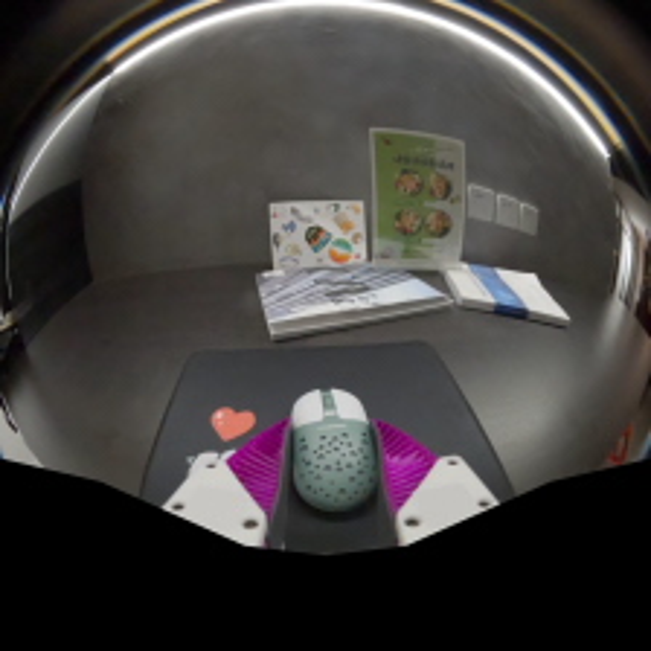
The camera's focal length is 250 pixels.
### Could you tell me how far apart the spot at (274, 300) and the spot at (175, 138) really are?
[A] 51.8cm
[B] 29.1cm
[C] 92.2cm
[A]

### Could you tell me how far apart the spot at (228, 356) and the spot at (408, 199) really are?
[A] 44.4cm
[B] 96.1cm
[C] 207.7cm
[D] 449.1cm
[A]

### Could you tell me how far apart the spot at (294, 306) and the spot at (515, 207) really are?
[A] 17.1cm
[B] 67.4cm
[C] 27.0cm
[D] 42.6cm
[B]

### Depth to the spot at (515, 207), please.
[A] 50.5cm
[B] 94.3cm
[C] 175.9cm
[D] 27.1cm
[A]

